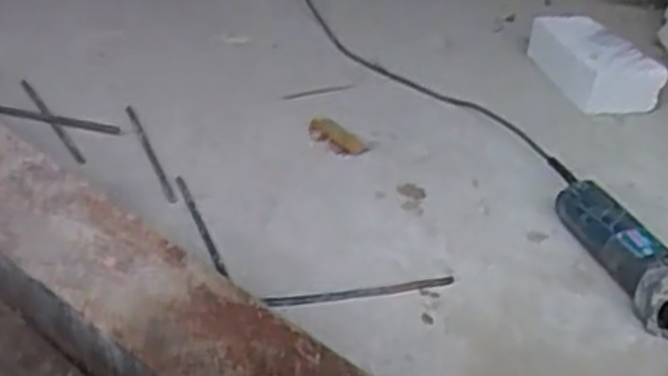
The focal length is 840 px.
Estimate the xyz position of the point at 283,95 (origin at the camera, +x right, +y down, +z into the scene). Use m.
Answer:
(-0.071, -0.130, 1.171)

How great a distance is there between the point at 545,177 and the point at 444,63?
38.9cm

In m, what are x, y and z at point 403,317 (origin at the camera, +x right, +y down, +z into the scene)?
(0.068, 0.126, 0.833)

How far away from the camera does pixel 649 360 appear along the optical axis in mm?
834

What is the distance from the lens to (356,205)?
0.944 meters

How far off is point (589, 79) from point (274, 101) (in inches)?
17.89

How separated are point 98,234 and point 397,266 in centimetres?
31.3

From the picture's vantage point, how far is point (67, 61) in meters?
1.219

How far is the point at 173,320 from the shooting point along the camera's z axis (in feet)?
2.183

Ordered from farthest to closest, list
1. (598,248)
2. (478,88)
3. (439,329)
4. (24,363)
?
(478,88)
(598,248)
(439,329)
(24,363)

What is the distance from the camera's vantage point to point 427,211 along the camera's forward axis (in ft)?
3.218

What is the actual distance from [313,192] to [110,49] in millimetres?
457

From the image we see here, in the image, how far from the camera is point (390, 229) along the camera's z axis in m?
0.931

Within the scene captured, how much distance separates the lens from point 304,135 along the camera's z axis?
1090 mm

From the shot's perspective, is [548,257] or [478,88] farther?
[478,88]

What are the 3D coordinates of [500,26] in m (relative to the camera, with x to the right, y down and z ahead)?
(0.291, -0.284, 1.455)

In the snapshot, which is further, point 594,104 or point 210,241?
point 594,104

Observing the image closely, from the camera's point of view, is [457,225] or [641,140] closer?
[457,225]

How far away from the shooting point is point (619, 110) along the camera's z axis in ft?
4.008

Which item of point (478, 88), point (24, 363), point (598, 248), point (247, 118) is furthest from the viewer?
point (478, 88)

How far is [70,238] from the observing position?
0.724 meters

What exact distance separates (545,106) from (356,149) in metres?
0.382

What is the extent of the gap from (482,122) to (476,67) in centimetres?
22.3
